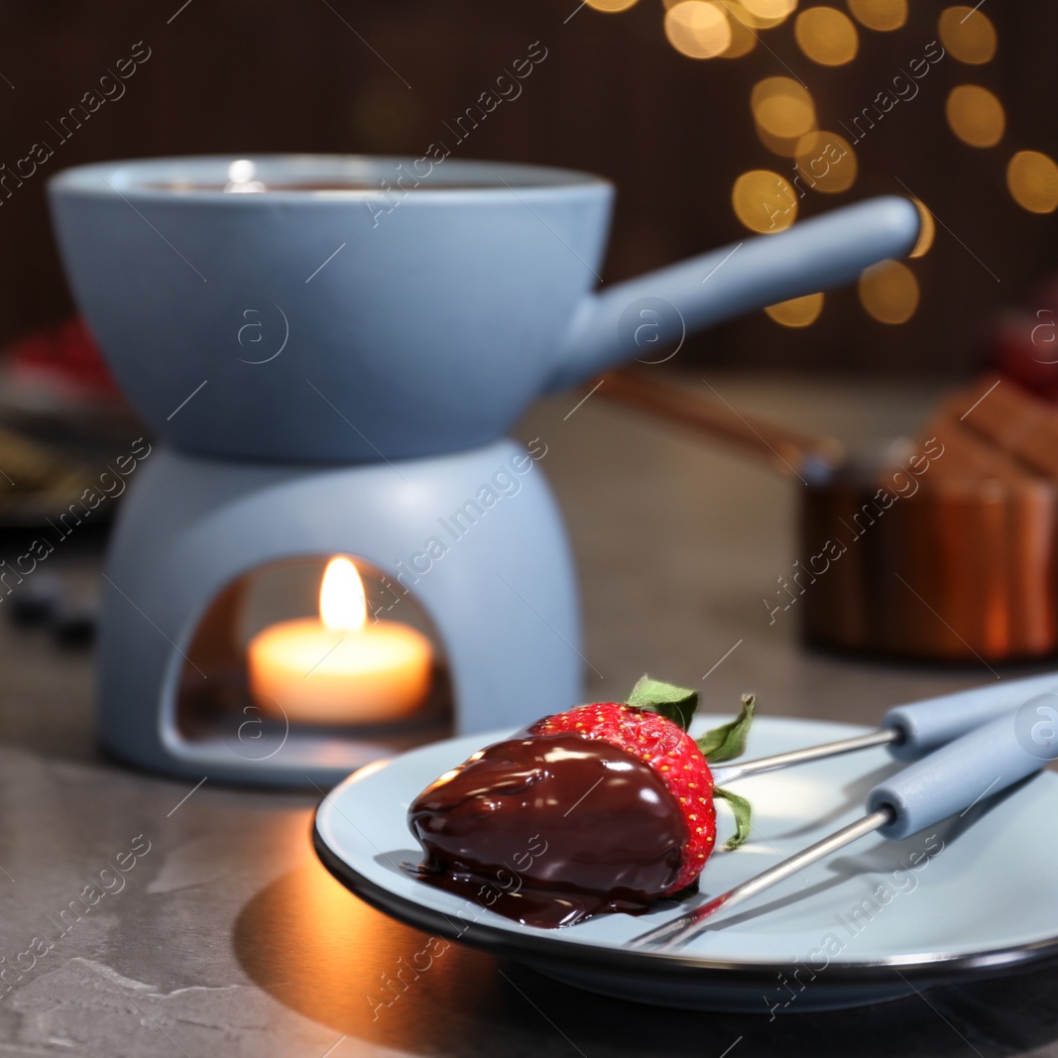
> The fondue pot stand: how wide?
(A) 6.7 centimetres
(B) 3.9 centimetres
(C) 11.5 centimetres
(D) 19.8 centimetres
(D) 19.8 centimetres
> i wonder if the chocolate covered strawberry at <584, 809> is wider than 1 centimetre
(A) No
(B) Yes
(B) Yes
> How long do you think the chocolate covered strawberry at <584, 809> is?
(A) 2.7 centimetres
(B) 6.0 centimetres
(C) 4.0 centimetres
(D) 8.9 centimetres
(B) 6.0 centimetres
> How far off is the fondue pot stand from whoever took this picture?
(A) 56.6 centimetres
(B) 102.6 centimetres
(A) 56.6 centimetres
